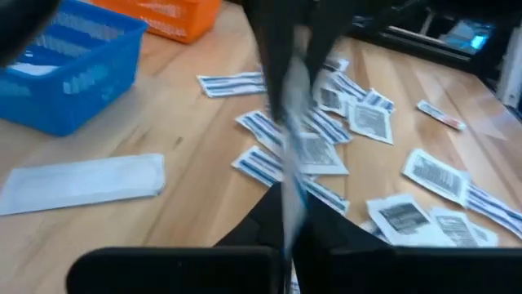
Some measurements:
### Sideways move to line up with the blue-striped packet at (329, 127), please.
5.6 cm to the right to line up with the blue-striped packet at (329, 127).

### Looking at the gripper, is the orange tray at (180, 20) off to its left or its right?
The answer is left.

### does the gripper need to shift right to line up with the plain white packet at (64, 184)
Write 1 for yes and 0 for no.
0

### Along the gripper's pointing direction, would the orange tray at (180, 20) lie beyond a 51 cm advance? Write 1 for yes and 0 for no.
0

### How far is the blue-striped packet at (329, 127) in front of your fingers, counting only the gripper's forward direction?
16.2 cm from the fingertips.

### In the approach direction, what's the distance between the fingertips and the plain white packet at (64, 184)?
That'd be 5.0 cm.

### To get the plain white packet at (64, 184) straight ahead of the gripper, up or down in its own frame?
To aim directly at the plain white packet at (64, 184), the end effector must shift, in its own frame, down.

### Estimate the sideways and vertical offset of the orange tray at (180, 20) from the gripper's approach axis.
Aligning the claw with the orange tray at (180, 20) in the gripper's own frame takes 11.0 cm to the left and 9.4 cm up.

